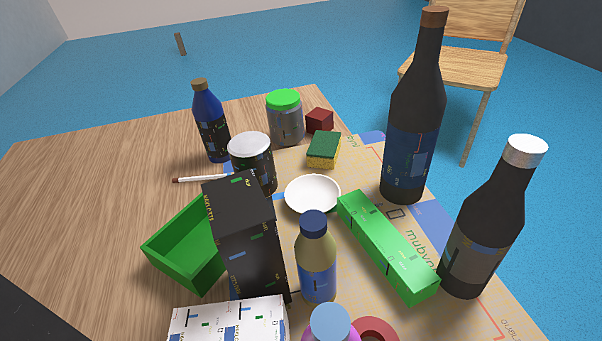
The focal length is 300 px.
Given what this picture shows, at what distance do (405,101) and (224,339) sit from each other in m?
0.36

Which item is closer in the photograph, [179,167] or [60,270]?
[60,270]

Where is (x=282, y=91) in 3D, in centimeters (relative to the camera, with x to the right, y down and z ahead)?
(-3.9, -16.9, 65.3)

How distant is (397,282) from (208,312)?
0.24 metres

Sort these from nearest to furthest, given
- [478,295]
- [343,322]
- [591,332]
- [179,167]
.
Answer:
[343,322], [478,295], [179,167], [591,332]

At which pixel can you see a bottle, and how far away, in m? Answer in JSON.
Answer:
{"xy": [415, 115], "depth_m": 0.412}

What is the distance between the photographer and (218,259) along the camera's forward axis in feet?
1.42

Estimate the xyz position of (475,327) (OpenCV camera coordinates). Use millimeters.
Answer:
(214, 192, 372)

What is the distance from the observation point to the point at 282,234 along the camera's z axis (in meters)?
0.50

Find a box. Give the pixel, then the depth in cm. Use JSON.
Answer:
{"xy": [387, 249], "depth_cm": 41.9}

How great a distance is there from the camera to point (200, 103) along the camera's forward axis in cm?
57.0

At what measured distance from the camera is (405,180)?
1.607ft

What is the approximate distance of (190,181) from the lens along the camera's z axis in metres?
0.62

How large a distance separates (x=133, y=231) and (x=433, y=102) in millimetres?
525

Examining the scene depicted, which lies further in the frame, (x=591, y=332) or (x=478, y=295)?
(x=591, y=332)

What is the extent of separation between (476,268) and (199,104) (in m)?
0.51

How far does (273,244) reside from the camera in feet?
1.06

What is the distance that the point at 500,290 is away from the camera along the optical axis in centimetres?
40.3

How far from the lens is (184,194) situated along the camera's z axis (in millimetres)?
593
